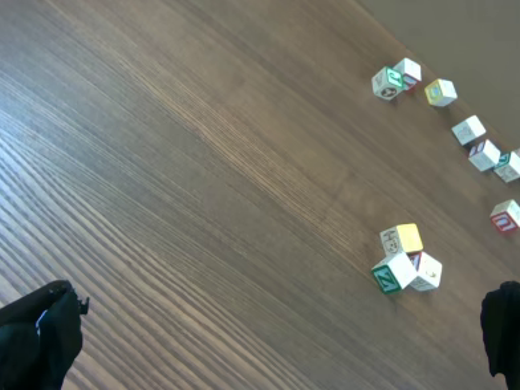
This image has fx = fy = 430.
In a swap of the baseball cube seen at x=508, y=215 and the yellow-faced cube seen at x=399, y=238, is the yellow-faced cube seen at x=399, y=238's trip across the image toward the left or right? right
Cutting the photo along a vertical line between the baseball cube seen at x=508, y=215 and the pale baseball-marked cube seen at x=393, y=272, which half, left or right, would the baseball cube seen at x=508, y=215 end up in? right
